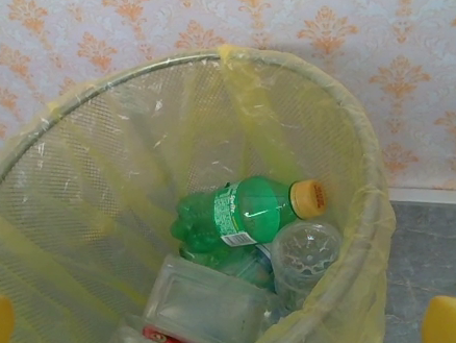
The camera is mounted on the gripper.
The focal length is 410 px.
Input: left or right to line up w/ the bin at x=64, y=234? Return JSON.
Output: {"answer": "left"}
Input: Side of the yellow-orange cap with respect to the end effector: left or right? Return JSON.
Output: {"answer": "right"}
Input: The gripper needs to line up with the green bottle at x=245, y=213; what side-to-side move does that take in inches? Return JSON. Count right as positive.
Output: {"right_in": 0.9}
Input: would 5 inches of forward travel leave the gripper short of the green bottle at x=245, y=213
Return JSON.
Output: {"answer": true}
